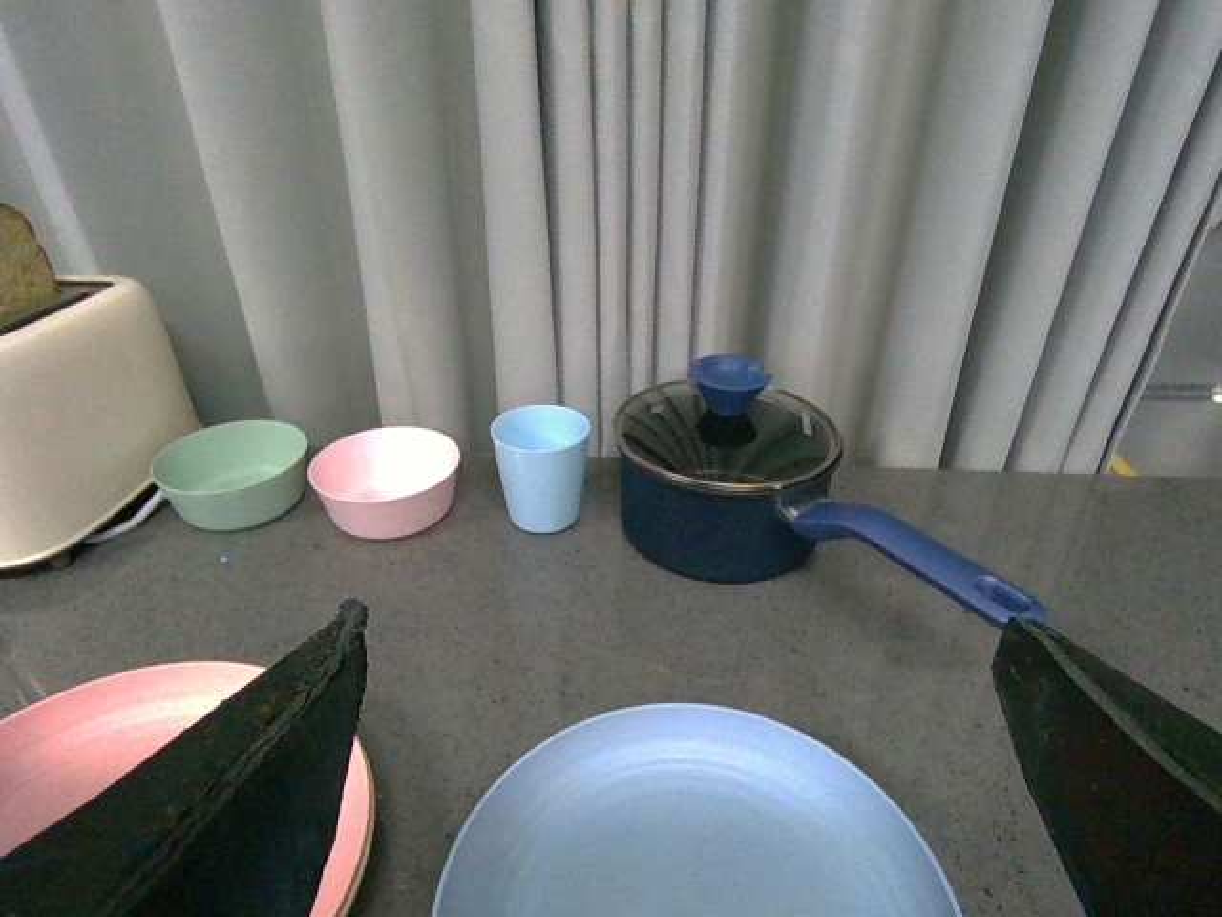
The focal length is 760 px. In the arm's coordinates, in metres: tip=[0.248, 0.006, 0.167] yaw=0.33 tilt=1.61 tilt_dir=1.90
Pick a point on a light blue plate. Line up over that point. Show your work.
Light blue plate: at (699, 822)
Where the gripper would land: below the image
Offset right in the image ≈ 0.028 m
Offset up in the image ≈ 0.172 m
Image right, in the arm's axes = (cos(yaw), sin(yaw)) = (cos(0.33), sin(0.33)) = (0.946, 0.324)
Image up, in the arm's axes = (-sin(yaw), cos(yaw)) = (-0.324, 0.946)
Move = offset right × image right + offset up × image up = 0.028 × (0.946, 0.324) + 0.172 × (-0.324, 0.946) = (-0.029, 0.172) m
New position = tip + move = (0.248, 0.006) + (-0.029, 0.172) = (0.219, 0.178) m
Distance to move = √((-0.029)² + 0.172²) = 0.174 m
Already lined up (within 0.02 m)? 0.174 ≥ 0.02, so no
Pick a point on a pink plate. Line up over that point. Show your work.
Pink plate: at (98, 734)
Where the gripper would land: below the image
Offset right in the image ≈ -0.294 m
Offset up in the image ≈ 0.215 m
Image right, in the arm's axes = (cos(yaw), sin(yaw)) = (cos(0.33), sin(0.33)) = (0.946, 0.324)
Image up, in the arm's axes = (-sin(yaw), cos(yaw)) = (-0.324, 0.946)
Move = offset right × image right + offset up × image up = -0.294 × (0.946, 0.324) + 0.215 × (-0.324, 0.946) = (-0.348, 0.108) m
New position = tip + move = (0.248, 0.006) + (-0.348, 0.108) = (-0.100, 0.114) m
Distance to move = √((-0.348)² + 0.108²) = 0.364 m
Already lined up (within 0.02 m)? 0.364 ≥ 0.02, so no
